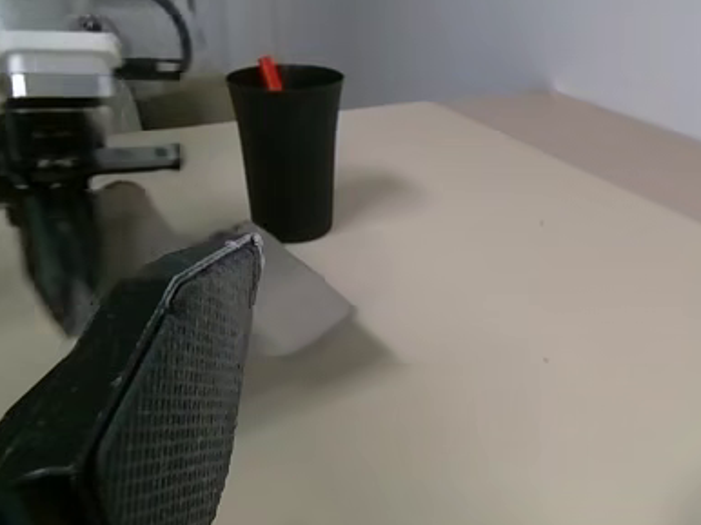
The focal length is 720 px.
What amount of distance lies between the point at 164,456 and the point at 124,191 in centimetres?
34.3

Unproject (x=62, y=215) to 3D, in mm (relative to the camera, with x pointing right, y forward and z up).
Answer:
(-129, 341, 22)

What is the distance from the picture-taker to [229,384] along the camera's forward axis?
8.9 centimetres

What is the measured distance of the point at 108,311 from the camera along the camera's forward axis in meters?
0.08

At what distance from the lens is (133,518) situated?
6.6 centimetres

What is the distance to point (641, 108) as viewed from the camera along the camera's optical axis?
2.506ft

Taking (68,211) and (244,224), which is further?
(244,224)

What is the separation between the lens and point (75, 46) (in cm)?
32.7

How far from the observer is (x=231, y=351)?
0.296 feet

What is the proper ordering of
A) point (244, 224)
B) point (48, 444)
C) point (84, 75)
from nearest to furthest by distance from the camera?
point (48, 444) < point (84, 75) < point (244, 224)

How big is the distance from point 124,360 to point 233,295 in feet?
0.08

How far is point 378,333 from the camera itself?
1.377 feet

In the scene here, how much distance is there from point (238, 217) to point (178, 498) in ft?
1.69

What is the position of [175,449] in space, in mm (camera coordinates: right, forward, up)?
(-17, 73, -18)

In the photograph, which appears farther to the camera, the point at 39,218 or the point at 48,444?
the point at 39,218

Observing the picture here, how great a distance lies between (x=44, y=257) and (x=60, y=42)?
0.310 feet

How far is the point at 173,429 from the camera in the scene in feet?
0.24
